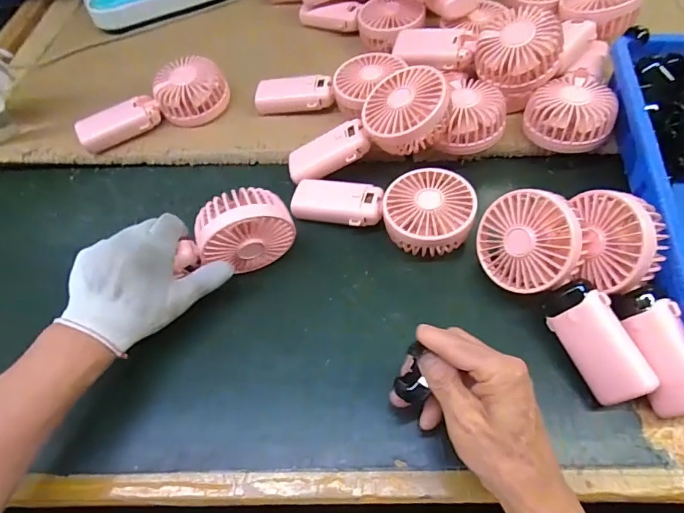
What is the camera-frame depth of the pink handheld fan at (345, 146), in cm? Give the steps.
Opposite edges: (288, 171), (448, 90)
Physical size parallel to the image plane ≈ 19.2 cm
Size in pixels = √((448 − 288)² + (171 − 90)²) = 179 px
Focal length ≈ 430 px
Distance = focal length × physical size / size in pixels = 430 × 19.2 / 179 = 46.1 cm
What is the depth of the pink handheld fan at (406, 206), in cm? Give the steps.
Opposite edges: (301, 181), (470, 233)
Physical size parallel to the image plane ≈ 17.9 cm
Size in pixels = √((470 − 301)² + (233 − 181)²) = 177 px
Distance = focal length × physical size / size in pixels = 430 × 17.9 / 177 = 43.5 cm
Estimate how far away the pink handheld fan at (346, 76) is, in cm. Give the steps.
Opposite edges: (254, 106), (407, 65)
Physical size parallel to the image plane ≈ 19.3 cm
Size in pixels = √((407 − 254)² + (106 − 65)²) = 158 px
Distance = focal length × physical size / size in pixels = 430 × 19.3 / 158 = 52.5 cm
